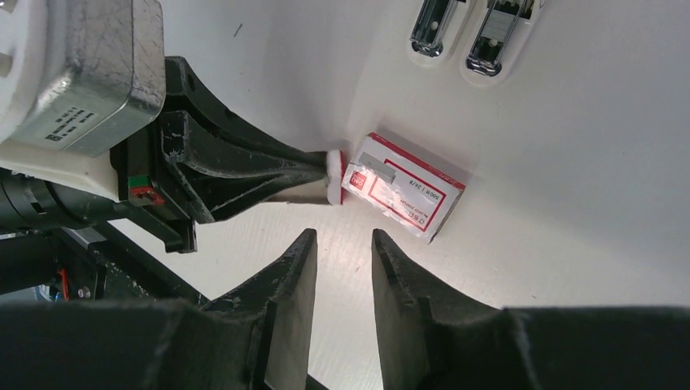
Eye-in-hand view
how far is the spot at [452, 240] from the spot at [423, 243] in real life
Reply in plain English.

The distance is about 19 mm.

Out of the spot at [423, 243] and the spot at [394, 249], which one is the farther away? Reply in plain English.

It would be the spot at [423, 243].

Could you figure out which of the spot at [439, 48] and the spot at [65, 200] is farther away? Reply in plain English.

The spot at [439, 48] lies farther out.

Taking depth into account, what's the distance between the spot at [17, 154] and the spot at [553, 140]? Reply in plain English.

Around 218 mm.

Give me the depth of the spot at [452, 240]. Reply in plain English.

Close to 211 mm.

